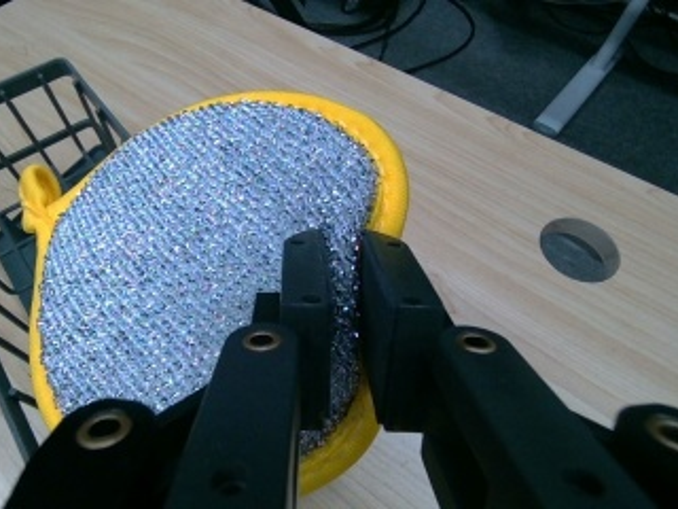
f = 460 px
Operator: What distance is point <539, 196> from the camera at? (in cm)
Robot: The camera is 32.8 centimetres from point <539, 196>.
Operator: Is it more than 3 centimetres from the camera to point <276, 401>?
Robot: Yep.
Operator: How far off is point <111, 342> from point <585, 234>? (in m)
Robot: They're about 0.303 metres apart.
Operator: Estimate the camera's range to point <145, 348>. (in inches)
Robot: Depth: 4.7 inches.
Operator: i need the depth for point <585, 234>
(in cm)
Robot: Roughly 32.0 centimetres from the viewpoint.
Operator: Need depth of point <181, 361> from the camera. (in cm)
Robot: Estimated at 11.4 centimetres.
